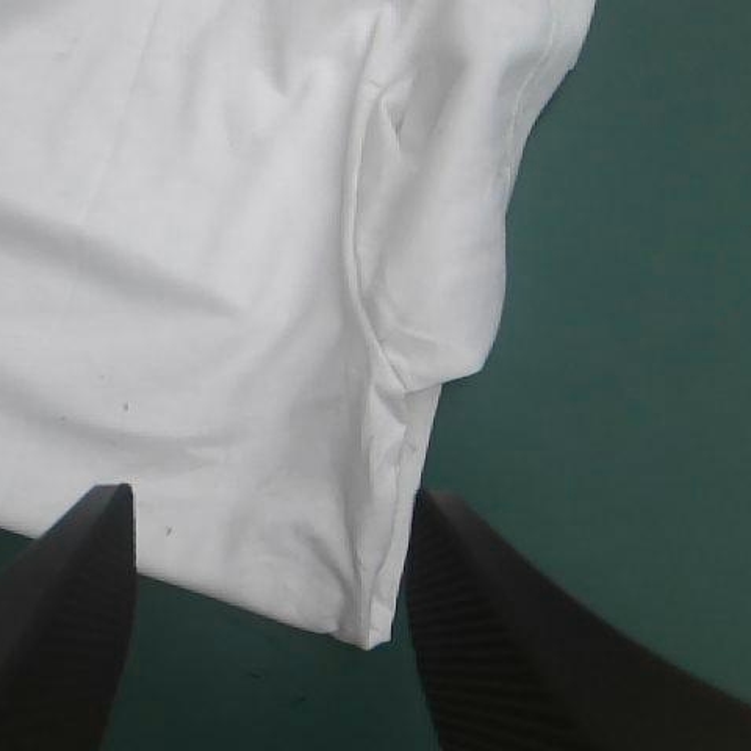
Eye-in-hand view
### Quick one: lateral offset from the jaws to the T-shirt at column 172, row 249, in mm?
Best guess: 38 millimeters to the left.

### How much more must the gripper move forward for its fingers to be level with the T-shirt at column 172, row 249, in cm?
Around 20.2 centimeters to go.

